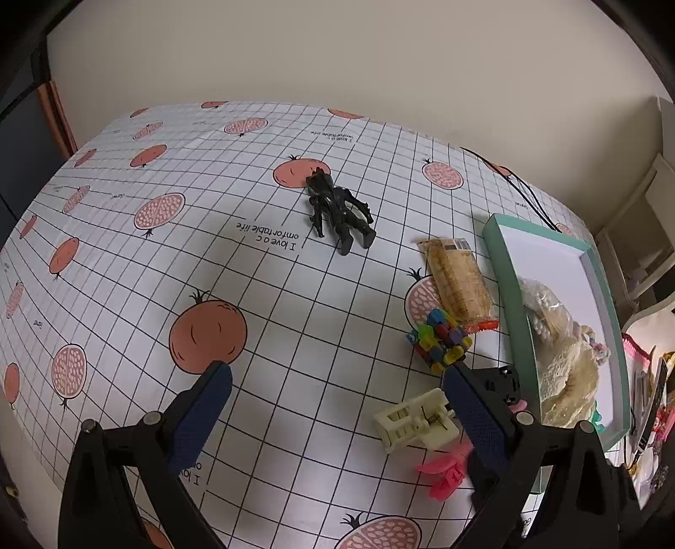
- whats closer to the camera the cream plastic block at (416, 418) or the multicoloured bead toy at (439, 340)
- The cream plastic block.
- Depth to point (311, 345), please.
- ~7.5 inches.
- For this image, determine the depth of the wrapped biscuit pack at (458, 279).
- ~8.1 inches.
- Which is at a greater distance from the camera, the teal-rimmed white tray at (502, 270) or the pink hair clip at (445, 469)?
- The teal-rimmed white tray.
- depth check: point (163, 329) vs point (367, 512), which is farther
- Point (163, 329).
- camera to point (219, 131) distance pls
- ~13.3 inches.
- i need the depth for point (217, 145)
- ~12.4 inches.
